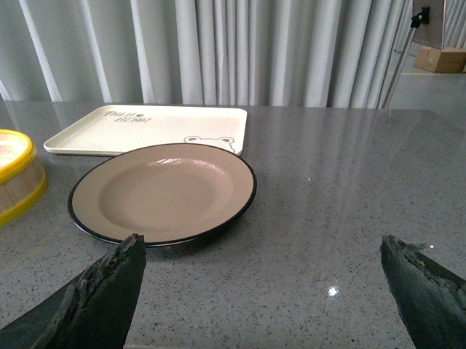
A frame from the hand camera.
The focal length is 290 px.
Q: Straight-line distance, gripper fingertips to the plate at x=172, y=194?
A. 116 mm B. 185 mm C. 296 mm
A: C.
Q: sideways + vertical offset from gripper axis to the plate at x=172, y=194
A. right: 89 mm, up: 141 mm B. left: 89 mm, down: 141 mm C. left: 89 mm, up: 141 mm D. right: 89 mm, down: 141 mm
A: B.
